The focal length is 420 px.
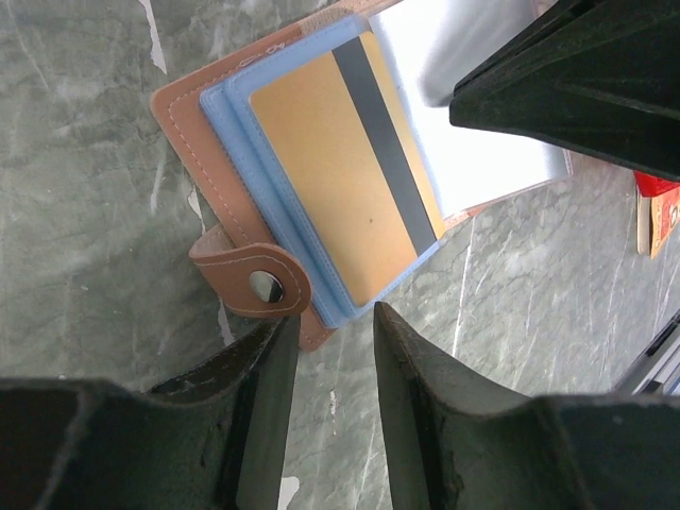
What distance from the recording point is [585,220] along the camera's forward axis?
1.002 feet

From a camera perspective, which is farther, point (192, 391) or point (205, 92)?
point (205, 92)

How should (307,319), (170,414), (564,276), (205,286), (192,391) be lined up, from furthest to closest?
(564,276) → (307,319) → (205,286) → (192,391) → (170,414)

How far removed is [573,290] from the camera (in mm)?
307

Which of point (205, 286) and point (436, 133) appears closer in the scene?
point (205, 286)

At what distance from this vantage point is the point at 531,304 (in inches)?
10.65

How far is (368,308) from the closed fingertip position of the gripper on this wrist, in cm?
1.8

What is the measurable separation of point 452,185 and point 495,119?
0.04 metres

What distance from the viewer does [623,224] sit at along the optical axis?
13.87 inches

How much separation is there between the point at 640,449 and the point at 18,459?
4.6 centimetres

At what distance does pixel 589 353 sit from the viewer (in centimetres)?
34.2

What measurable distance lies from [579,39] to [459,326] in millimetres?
150

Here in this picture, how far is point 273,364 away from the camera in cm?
10.2

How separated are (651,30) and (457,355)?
0.17 m

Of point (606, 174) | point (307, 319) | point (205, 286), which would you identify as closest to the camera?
point (205, 286)

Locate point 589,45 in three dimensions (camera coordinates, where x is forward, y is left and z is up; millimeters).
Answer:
(106, -64, 55)

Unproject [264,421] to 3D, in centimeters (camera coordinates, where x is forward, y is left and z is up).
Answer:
(9.2, 1.7, -3.6)

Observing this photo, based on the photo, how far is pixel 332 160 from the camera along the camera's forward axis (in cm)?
14.3

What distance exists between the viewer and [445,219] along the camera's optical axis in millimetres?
183

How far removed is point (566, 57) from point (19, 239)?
0.15 meters

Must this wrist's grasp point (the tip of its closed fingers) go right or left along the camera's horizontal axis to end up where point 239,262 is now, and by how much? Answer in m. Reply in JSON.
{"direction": "left", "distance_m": 0.031}

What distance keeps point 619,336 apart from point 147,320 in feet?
1.36

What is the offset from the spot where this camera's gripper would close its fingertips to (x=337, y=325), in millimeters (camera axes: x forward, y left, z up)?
(9, 2, -7)

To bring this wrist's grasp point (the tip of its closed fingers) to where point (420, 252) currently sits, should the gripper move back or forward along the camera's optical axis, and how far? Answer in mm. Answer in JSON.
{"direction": "forward", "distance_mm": 24}

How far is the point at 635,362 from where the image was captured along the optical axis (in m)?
0.43

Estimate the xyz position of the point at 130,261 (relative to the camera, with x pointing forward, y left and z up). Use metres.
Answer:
(0.120, 0.061, -0.001)

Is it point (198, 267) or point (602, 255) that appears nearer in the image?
point (198, 267)
